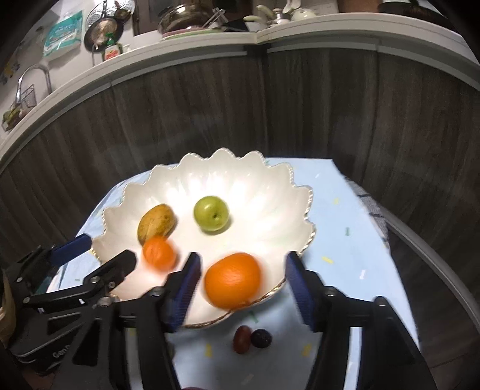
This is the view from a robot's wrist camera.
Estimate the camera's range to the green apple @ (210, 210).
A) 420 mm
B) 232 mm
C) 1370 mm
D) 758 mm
B
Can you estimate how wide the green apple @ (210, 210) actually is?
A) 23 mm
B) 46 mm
B
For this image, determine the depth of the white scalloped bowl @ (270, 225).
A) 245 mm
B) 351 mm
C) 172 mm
A
